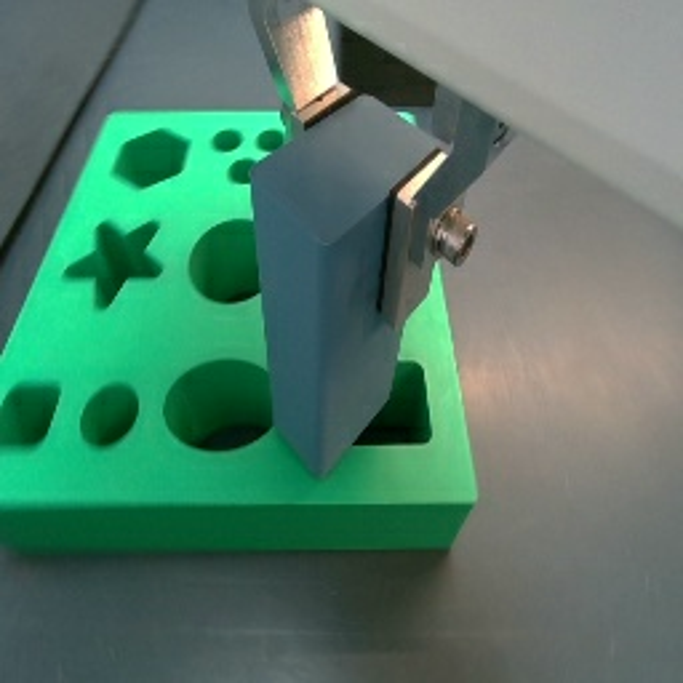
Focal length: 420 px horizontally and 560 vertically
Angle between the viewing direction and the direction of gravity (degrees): 38 deg
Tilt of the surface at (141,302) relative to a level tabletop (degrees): 1 deg
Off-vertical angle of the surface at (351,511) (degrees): 1 deg
